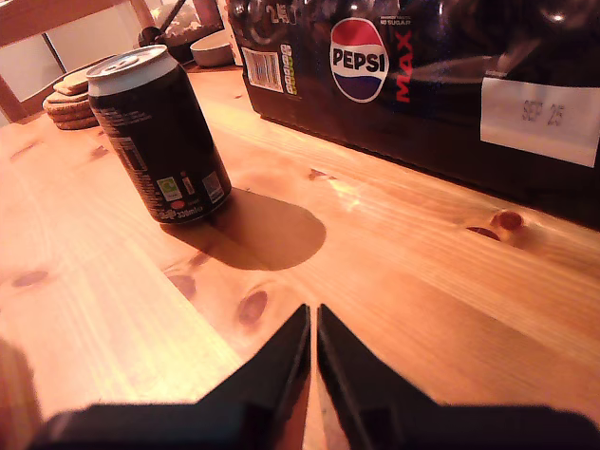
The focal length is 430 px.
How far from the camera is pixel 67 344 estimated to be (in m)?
0.245

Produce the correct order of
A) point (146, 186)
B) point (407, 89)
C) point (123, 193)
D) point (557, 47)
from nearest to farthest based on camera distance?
1. point (557, 47)
2. point (407, 89)
3. point (146, 186)
4. point (123, 193)

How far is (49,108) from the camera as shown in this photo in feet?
1.991

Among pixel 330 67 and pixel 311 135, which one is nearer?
pixel 330 67

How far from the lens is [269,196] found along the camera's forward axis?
1.065ft

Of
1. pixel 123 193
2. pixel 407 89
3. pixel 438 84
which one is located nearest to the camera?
pixel 438 84

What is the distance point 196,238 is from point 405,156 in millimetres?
158

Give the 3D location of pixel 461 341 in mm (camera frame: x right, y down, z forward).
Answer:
(70, 50, 184)

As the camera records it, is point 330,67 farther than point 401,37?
Yes

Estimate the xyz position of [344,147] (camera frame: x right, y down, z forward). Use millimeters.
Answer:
(37, -65, 360)

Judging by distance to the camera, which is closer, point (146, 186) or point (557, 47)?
point (557, 47)

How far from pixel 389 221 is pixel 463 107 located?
77 mm

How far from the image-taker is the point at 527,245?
0.219m

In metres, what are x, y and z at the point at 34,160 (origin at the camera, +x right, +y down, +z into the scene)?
(-0.324, -0.078, 0.533)

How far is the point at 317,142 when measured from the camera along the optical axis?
38.0 cm

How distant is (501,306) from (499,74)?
0.378 feet

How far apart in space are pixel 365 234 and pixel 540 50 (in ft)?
0.418

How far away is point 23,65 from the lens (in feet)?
5.381

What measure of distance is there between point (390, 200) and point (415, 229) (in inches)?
1.42

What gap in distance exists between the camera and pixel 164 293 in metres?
0.261

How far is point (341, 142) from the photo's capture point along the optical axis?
0.368 meters

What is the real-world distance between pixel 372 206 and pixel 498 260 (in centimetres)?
8.9

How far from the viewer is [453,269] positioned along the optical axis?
219 mm
